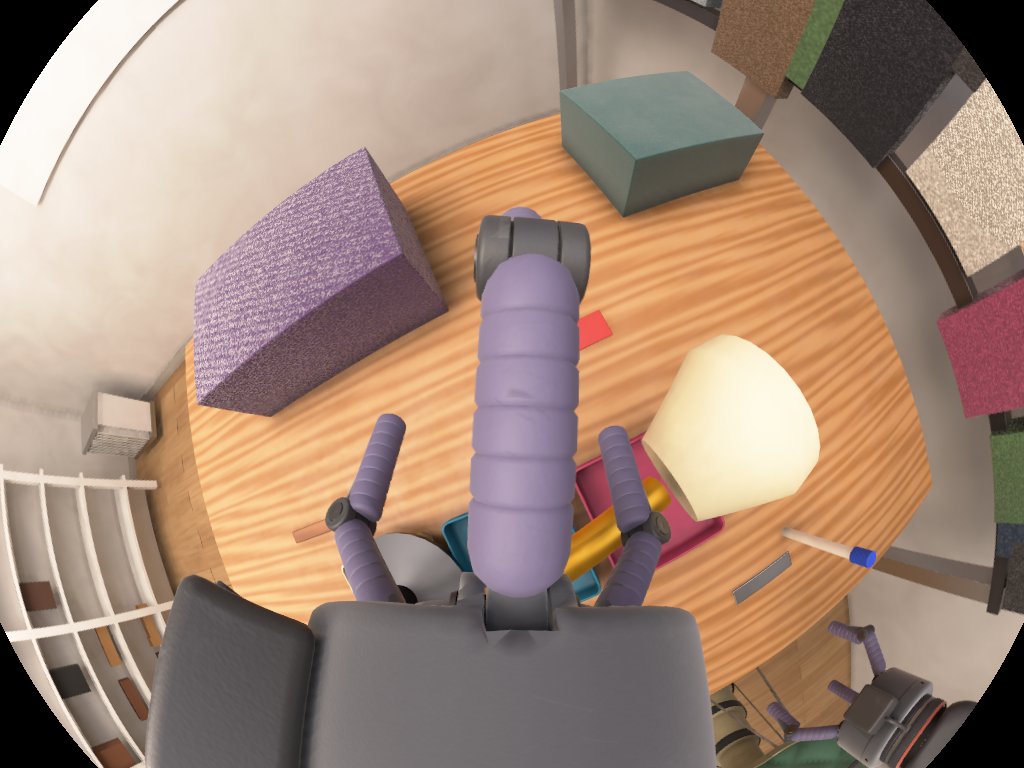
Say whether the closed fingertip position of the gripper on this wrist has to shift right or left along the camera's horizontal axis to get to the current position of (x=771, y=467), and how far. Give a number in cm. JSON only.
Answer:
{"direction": "right", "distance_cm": 12.5}

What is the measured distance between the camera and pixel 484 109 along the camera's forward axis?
125.8cm

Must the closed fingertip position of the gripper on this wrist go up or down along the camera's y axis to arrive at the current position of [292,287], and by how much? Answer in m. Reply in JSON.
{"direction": "up", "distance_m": 0.096}

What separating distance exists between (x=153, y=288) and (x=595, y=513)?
7.334 feet

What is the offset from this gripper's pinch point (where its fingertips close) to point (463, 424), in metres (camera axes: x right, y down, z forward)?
(-0.053, 0.048, 0.250)

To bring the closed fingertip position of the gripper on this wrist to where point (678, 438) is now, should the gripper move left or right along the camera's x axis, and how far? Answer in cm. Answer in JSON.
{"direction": "right", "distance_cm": 8.5}

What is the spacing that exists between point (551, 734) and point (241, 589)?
2.222 ft

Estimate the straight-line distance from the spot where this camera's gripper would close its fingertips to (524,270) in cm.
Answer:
9.0

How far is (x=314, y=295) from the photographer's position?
0.919 feet

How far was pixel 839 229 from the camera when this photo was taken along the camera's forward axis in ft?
1.838

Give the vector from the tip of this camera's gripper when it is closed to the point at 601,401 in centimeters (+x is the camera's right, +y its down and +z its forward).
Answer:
(10.0, 2.2, 23.4)

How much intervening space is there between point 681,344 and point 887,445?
0.410 metres

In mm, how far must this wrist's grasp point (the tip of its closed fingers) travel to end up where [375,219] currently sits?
257

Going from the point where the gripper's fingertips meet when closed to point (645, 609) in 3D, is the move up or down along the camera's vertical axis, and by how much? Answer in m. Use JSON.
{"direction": "down", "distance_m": 0.034}

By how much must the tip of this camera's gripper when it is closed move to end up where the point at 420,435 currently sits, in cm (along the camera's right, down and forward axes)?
(-10.5, 6.3, 25.5)

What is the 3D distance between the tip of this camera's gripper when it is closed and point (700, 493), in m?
0.112

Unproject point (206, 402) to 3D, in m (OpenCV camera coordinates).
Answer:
(-0.371, 0.022, 0.296)

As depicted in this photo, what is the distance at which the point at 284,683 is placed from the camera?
0.080 ft

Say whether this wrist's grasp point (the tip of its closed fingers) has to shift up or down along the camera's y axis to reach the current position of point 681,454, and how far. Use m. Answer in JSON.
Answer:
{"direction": "down", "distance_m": 0.037}

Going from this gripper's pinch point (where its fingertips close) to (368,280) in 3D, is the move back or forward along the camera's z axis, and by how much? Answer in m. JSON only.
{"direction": "forward", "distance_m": 0.152}
